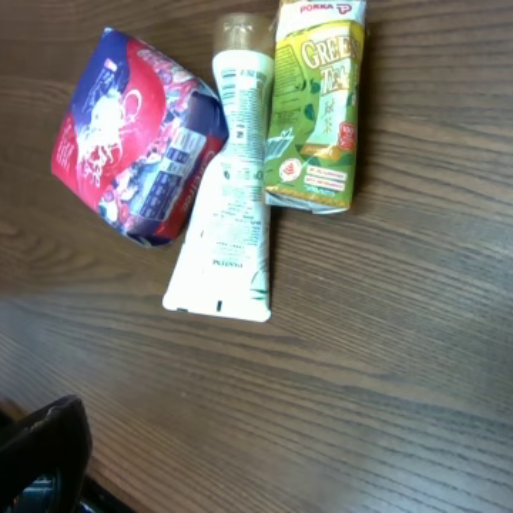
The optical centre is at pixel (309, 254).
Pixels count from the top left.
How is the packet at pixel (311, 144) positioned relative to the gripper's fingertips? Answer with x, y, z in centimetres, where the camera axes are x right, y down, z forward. (0.1, -10.1, 18.4)
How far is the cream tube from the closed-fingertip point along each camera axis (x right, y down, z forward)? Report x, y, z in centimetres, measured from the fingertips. (-6.3, -1.6, 23.4)
